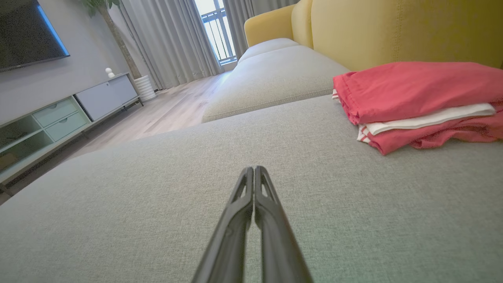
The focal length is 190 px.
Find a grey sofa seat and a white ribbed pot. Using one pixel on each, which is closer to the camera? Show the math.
Grey sofa seat: at (283, 76), depth ~ 68.2 cm
White ribbed pot: at (147, 94), depth ~ 311.6 cm
Comparison: 68.2 < 311.6
Closer: grey sofa seat
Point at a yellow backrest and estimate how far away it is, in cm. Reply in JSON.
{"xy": [371, 32], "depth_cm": 53.4}
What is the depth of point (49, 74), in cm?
197.9
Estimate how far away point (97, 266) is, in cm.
19.5
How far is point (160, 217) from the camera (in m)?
0.224
